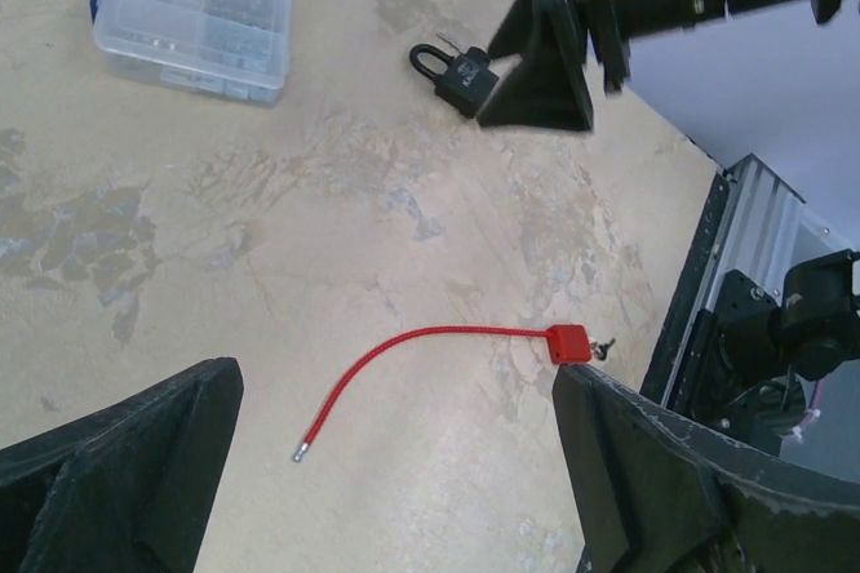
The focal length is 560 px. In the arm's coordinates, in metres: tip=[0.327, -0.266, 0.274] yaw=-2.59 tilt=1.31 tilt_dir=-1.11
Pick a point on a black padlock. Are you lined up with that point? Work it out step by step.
Black padlock: at (464, 84)
Where the gripper would land if lowered vertically: (277, 478)
Offset right in the picture ~ 0.129 m
Offset up in the picture ~ 0.363 m
Picture right, in the arm's axes = (cos(yaw), sin(yaw)) = (cos(-2.59), sin(-2.59)) = (-0.852, -0.524)
Picture up, in the arm's axes = (-sin(yaw), cos(yaw)) = (0.524, -0.852)
Move = offset right * picture right + offset up * picture up = 0.129 * (-0.852, -0.524) + 0.363 * (0.524, -0.852) = (0.080, -0.377) m
Goal = tip + move = (0.327, -0.266) + (0.080, -0.377) = (0.407, -0.643) m
Distance to move = sqrt(0.080**2 + (-0.377)**2) = 0.385 m
Lined up (within 0.02 m)? 0.385 >= 0.02, so no
